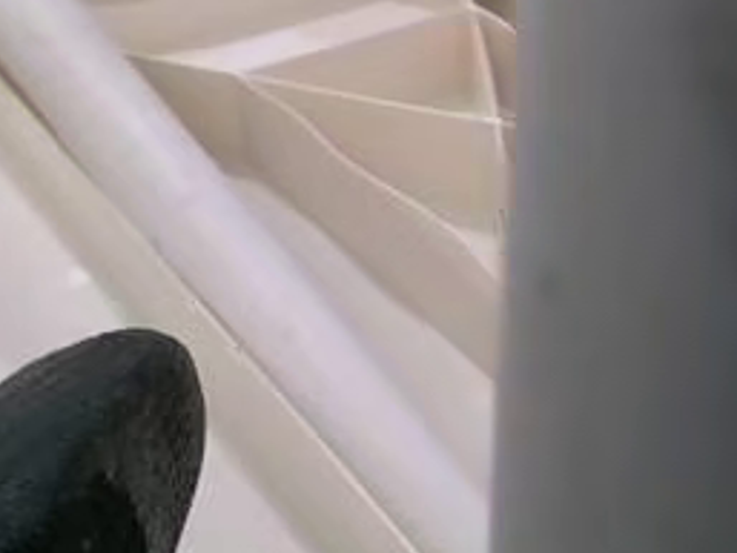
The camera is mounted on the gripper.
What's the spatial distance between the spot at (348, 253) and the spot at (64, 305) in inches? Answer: Roughly 3.7 in
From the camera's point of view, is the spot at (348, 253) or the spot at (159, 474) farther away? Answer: The spot at (348, 253)
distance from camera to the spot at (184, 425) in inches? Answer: Roughly 3.9 in
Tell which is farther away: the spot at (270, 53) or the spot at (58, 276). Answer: The spot at (270, 53)
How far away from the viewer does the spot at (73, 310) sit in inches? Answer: Roughly 14.9 in
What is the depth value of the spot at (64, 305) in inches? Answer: Roughly 15.0 in
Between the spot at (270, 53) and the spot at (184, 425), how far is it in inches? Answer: Roughly 17.4 in
